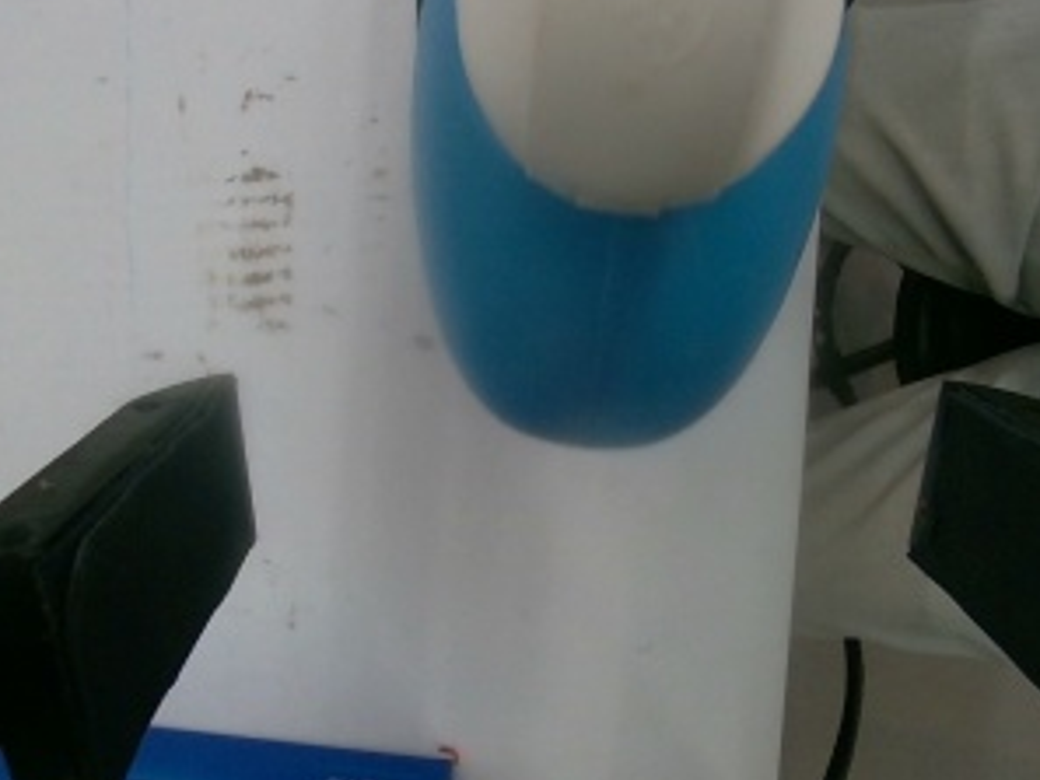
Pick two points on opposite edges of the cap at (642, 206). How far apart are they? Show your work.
Real size ≈ 4.8 cm
Edge pixels: (418, 206), (817, 206)
Size in the image = 817 - 418 = 399 px
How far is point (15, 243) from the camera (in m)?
0.349
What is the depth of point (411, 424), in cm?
33.5
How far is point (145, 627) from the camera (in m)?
0.074
